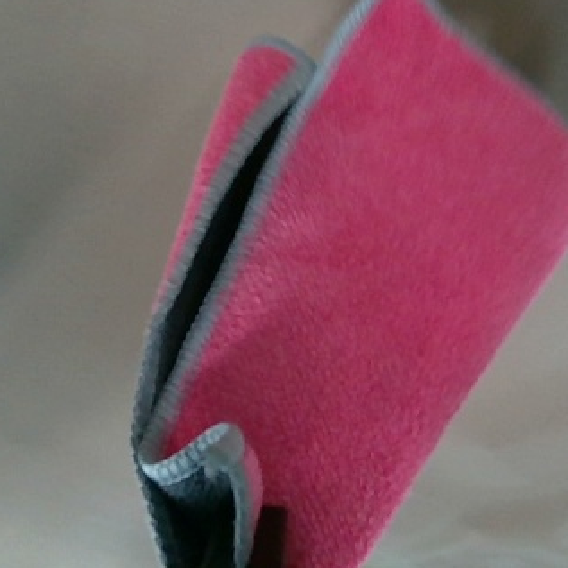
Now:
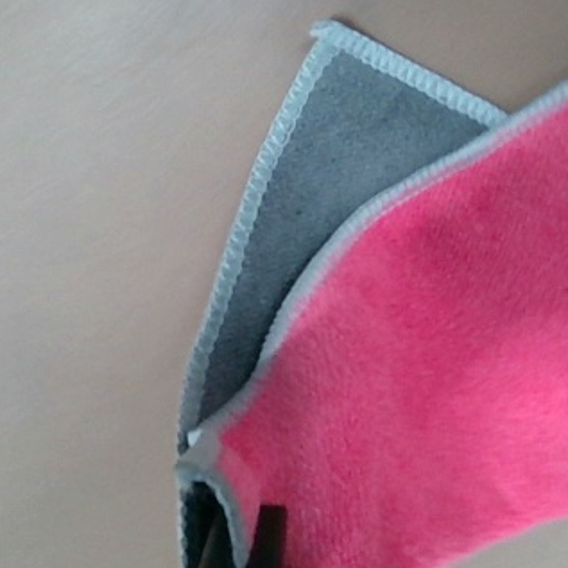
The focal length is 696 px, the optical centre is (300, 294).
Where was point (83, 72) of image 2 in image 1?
out of view
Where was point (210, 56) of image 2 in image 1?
out of view
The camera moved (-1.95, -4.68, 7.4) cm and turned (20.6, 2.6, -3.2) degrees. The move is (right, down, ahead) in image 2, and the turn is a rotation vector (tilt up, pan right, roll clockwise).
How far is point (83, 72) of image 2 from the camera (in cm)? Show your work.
Same point in image 1: out of view, so can't triangulate
Depth ≈ 20.1 cm
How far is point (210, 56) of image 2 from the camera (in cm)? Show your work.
Same point in image 1: out of view, so can't triangulate
Depth ≈ 19.6 cm
